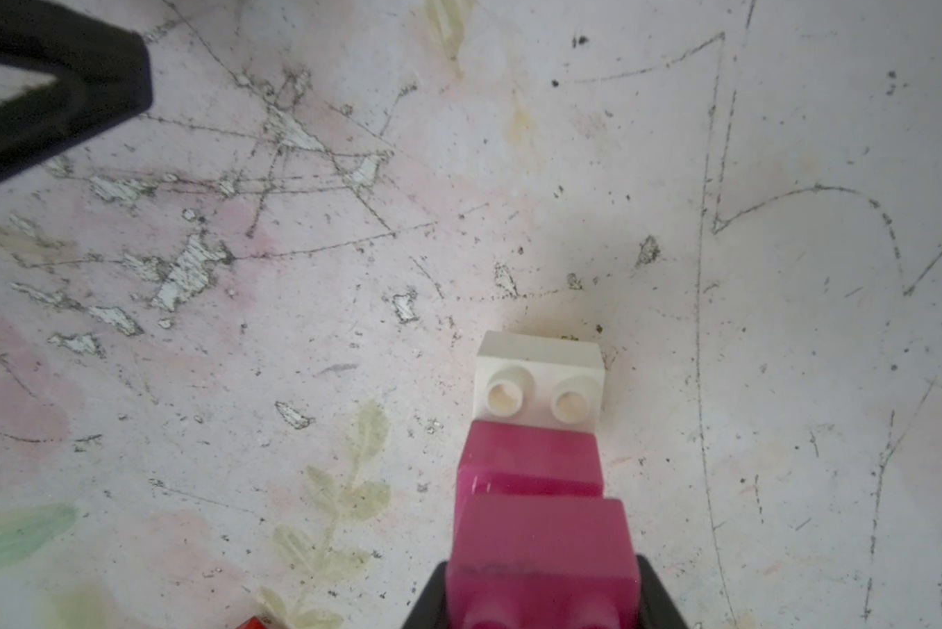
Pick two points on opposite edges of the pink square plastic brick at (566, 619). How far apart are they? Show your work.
Actual size ≈ 3.1 cm
Edges: (449, 616), (634, 622)
Size in pixels = √((634 - 449)² + (622 - 616)²) = 185 px
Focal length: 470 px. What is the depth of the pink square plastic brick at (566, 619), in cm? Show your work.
Depth = focal length × actual size / size in pixels = 470 × 3.1 / 185 = 7.9 cm
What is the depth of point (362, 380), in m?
0.178
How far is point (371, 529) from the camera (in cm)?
19.5
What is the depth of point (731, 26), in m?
0.144
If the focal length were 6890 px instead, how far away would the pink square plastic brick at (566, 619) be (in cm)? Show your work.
Depth = focal length × actual size / size in pixels = 6890 × 3.1 / 185 = 115.5 cm
